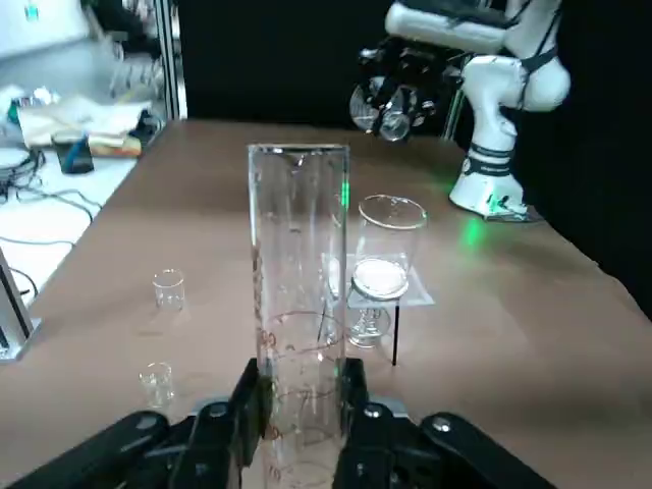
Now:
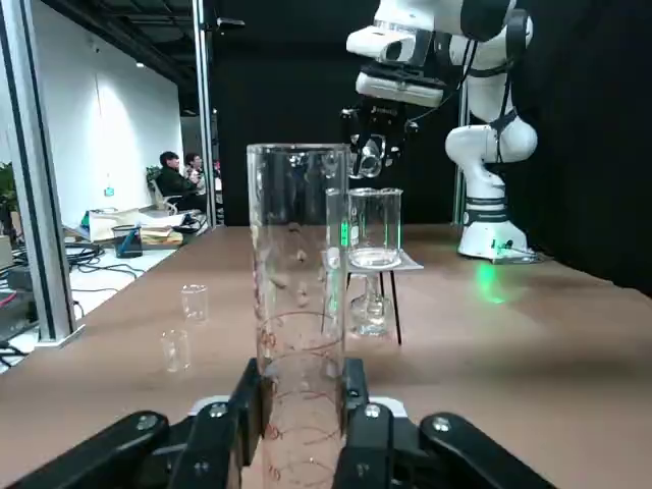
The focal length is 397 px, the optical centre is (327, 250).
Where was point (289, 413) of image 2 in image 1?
moved
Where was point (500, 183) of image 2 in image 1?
[512, 133]
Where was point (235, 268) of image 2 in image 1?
[208, 208]
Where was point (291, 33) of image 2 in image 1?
out of view
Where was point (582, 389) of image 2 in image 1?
[564, 447]
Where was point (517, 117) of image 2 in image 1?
[554, 58]
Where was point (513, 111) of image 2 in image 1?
[553, 50]
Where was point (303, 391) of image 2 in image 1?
moved
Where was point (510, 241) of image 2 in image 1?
[506, 197]
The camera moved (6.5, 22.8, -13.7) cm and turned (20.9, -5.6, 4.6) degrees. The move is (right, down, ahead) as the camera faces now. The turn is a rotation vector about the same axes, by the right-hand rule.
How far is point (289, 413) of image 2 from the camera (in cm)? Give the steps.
Match in image 1: it moved, so can't triangulate
Depth ≈ 12.3 cm
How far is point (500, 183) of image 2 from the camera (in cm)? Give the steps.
Match in image 1: (512, 133)
Lens distortion: small
Corrected for the turn = (512, 133) rotated by (-20.9, 5.6, -4.6) degrees = (547, 263)
Disparity in y = 263 - 183 = 80 px
Pixels from centre = 263 - 250 = 13 px
Depth = (focal length * move down - pixels from centre * move ahead) / disparity = (397 * 22.8 - 13 * (-13.7)) / 80 = (9051.6 - (-178.1)) / 80 = 9229.7 / 80 = 115.4 cm
